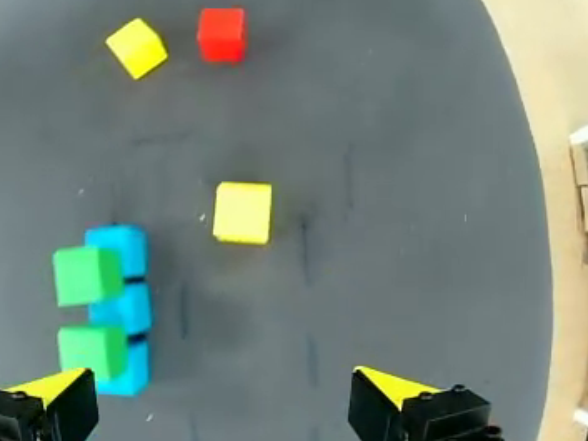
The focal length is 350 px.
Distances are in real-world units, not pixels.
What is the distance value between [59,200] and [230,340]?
165 mm

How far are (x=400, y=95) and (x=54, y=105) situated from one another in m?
0.279

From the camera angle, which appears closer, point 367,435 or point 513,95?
point 367,435

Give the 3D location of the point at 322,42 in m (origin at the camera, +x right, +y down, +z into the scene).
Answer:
(0.027, -0.142, 0.255)

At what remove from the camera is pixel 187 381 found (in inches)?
8.32

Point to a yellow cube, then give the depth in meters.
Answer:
(244, 212), 0.201 meters

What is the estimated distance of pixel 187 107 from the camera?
23.9 cm

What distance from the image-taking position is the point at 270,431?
0.691ft

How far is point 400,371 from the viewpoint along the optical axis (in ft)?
0.733

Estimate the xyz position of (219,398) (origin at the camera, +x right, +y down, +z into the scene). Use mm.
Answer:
(-47, 120, 212)

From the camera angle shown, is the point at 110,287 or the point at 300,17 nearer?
the point at 110,287

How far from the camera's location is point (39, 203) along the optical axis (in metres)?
0.220

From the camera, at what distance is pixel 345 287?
0.229 metres

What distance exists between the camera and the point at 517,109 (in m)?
0.262

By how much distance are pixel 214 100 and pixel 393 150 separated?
134mm

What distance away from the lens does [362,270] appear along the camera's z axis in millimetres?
231

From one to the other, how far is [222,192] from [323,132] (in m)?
0.089

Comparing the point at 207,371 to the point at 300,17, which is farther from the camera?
the point at 300,17
